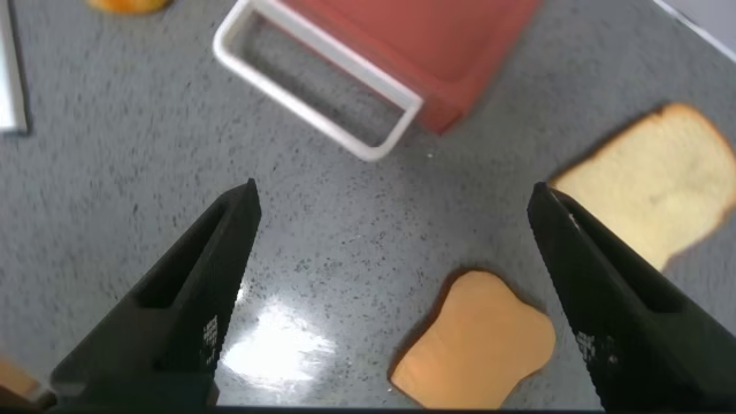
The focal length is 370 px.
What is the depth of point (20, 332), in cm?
29.6
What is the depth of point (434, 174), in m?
0.310
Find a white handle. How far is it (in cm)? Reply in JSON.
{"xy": [294, 104], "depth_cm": 26.3}
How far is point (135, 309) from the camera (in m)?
0.078
